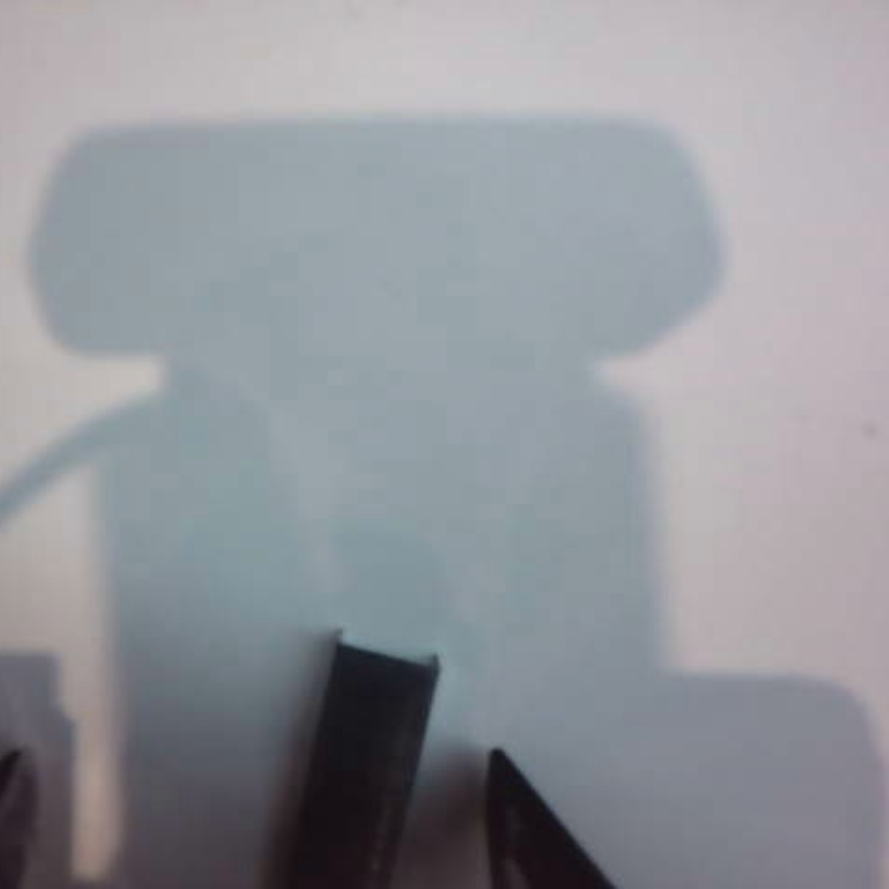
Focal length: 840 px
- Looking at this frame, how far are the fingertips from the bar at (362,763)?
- 1.3 cm.
